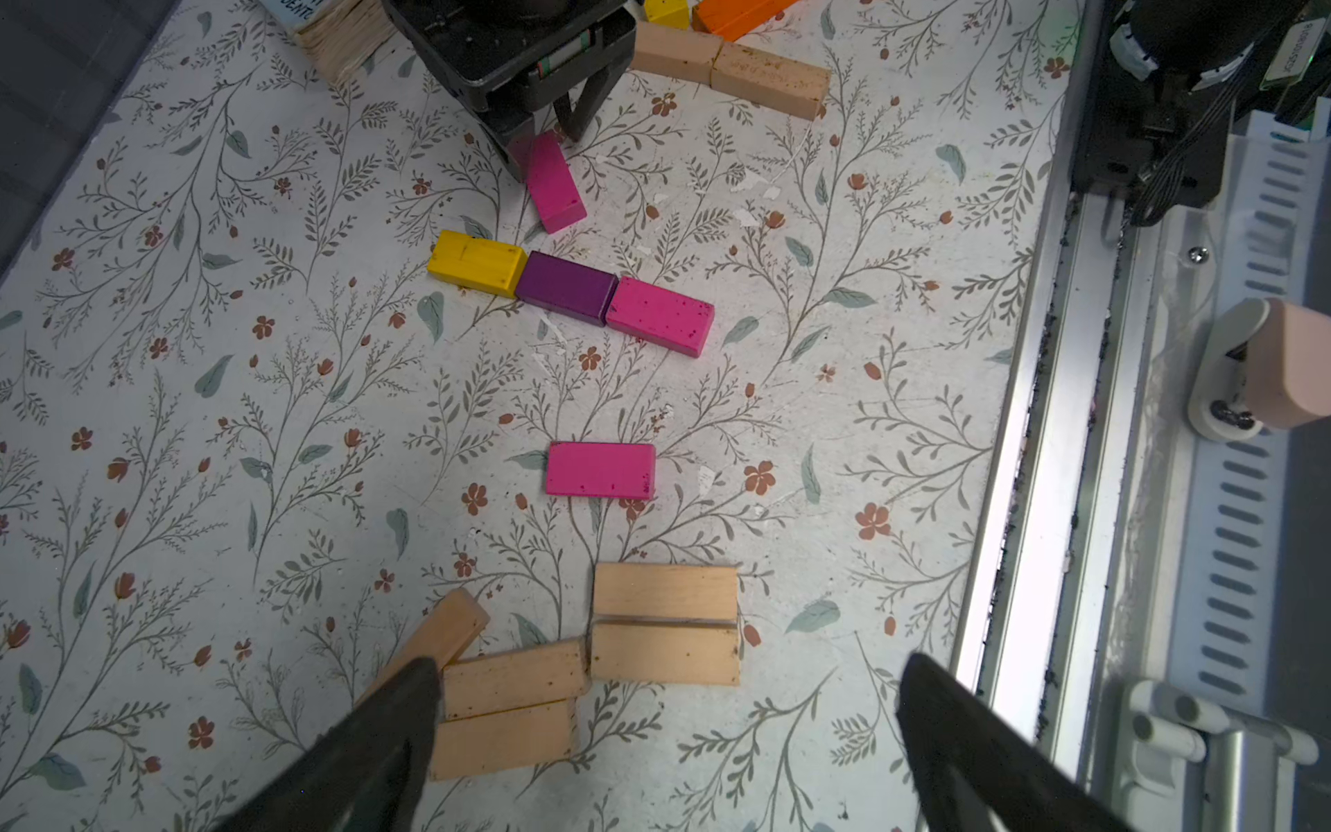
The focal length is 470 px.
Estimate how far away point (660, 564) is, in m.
0.258
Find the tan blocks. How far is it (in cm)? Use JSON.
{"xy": [663, 633], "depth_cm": 23.9}
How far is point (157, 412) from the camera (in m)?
0.316
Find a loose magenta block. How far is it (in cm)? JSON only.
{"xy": [600, 471], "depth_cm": 25.8}
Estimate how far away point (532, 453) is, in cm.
28.1
